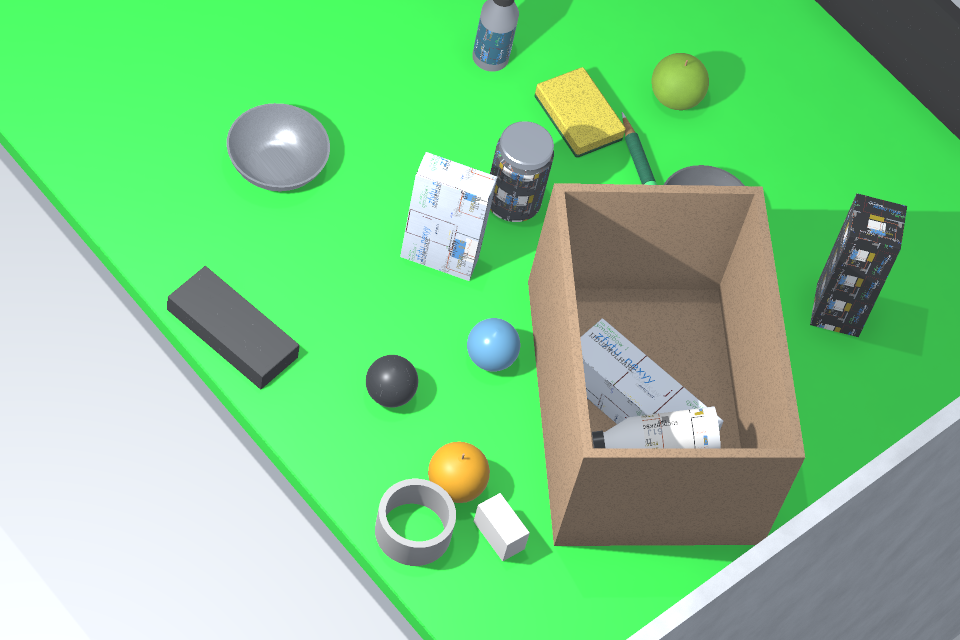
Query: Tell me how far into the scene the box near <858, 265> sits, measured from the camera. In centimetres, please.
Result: ~326 cm
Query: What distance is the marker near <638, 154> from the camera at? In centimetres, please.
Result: ~348 cm
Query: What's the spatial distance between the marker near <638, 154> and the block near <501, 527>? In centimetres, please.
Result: ~61 cm
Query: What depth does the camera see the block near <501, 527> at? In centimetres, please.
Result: ~313 cm
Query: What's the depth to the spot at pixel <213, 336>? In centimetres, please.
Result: ~323 cm
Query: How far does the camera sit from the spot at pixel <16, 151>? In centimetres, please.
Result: ~338 cm
